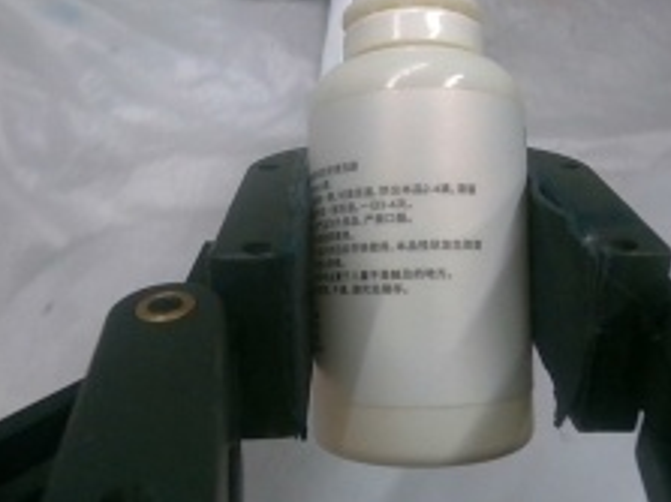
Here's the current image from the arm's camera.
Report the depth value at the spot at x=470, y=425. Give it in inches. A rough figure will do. 4 in
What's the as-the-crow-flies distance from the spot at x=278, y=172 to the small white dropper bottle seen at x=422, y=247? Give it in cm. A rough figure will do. 3 cm
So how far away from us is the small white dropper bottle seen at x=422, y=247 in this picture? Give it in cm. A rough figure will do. 9 cm
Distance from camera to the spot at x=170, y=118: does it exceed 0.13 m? yes
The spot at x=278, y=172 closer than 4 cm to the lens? no
